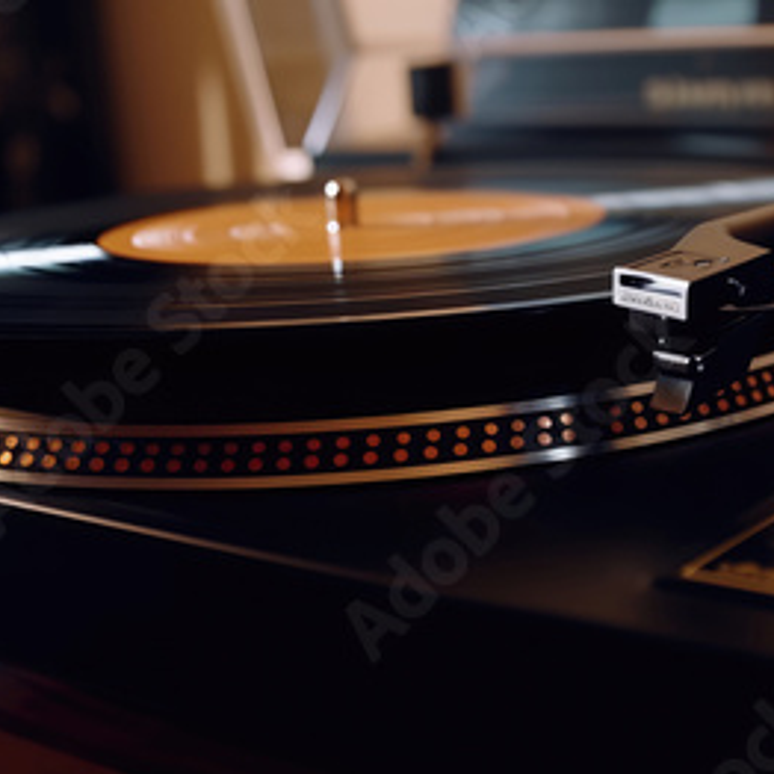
The distance from the camera to the spot at (x=211, y=666) is 28 centimeters.
From the orange record label seen at (x=358, y=225) to the spot at (x=645, y=686) it is 19 centimeters.
The camera sees the orange record label seen at (x=358, y=225) at a depth of 43 centimeters.
